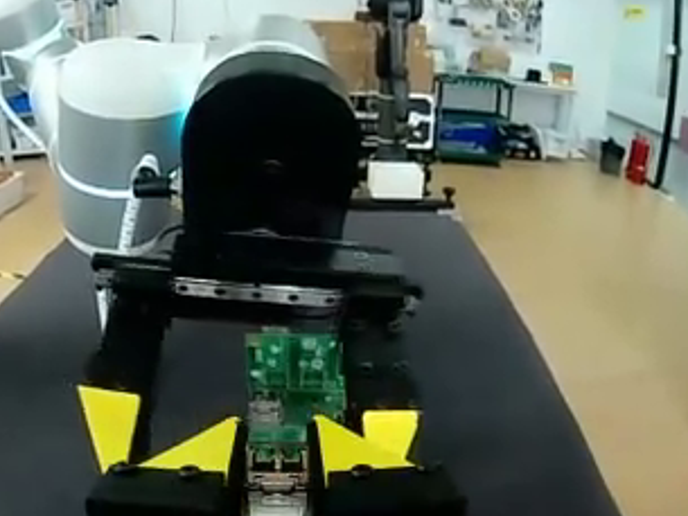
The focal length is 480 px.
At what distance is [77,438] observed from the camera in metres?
0.355

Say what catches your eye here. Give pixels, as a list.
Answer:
- module (276,514)

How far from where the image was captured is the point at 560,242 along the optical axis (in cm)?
255.3

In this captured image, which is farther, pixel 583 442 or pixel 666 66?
pixel 666 66

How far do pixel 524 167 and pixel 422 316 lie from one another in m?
3.700

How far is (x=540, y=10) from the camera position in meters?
3.876

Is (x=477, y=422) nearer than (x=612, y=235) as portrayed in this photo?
Yes

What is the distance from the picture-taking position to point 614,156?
12.741 feet

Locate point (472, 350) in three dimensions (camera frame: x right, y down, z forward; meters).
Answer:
(0.140, 0.100, 0.500)

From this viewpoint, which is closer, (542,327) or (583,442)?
(583,442)

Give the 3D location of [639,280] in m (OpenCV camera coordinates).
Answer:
(1.556, 0.121, 2.159)

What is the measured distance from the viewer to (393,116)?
8.304 ft

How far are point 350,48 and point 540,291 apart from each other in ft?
8.179

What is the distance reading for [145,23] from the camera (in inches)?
149.78

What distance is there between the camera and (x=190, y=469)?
8.2 centimetres

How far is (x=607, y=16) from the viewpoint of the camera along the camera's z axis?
3885 mm

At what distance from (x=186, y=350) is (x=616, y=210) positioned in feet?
11.085

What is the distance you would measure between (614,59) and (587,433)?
433.6 centimetres
